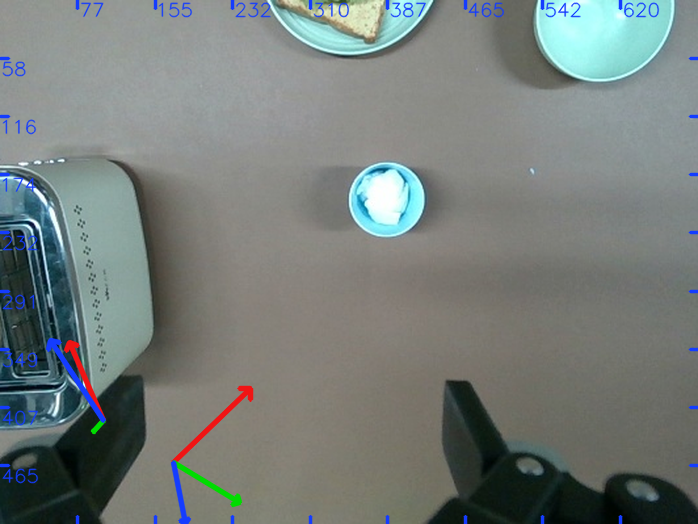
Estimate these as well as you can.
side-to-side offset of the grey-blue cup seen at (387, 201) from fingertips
Something like 78mm right.
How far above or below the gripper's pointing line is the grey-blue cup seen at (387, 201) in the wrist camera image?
Go 42mm up.
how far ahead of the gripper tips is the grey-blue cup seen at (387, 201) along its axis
416mm in the pointing direction.
